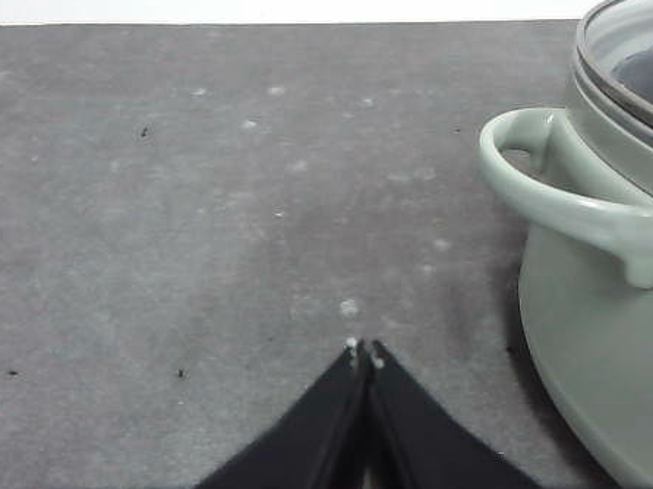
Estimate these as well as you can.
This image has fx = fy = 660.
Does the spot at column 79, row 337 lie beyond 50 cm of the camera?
nope

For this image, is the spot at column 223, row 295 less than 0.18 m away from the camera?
nope

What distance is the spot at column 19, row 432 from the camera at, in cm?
27.3 cm

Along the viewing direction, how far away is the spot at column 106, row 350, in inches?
12.2 in

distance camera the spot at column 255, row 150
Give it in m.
0.475 m

